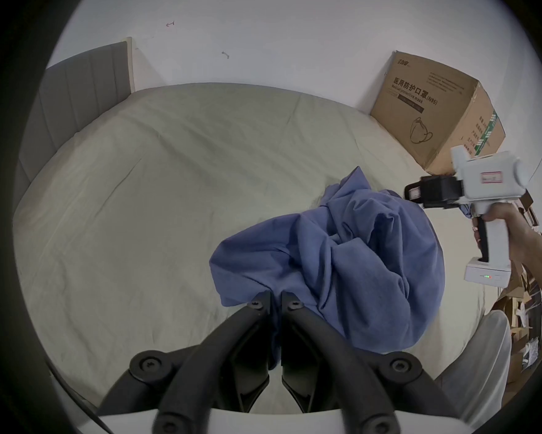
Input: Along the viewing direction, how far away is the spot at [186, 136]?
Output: Maybe 13.3 inches.
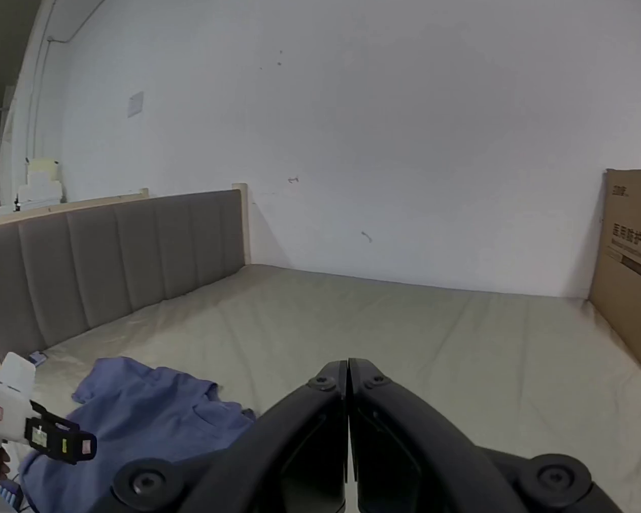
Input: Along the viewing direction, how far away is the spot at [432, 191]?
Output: Maybe 38.4 inches.
